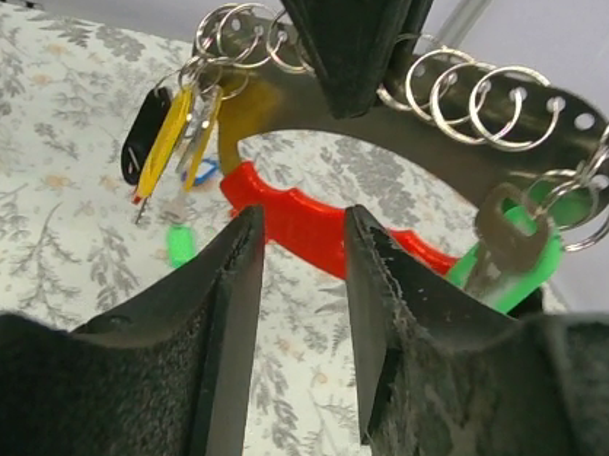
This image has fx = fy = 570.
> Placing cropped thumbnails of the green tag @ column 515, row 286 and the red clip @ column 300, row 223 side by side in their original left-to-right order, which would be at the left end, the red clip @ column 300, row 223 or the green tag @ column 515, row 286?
The red clip.
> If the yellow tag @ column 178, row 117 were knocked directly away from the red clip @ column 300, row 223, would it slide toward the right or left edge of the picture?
Left.
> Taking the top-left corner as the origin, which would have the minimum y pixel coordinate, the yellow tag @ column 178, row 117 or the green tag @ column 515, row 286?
The yellow tag.
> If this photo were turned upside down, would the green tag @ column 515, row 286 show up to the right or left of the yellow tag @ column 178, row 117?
Left.
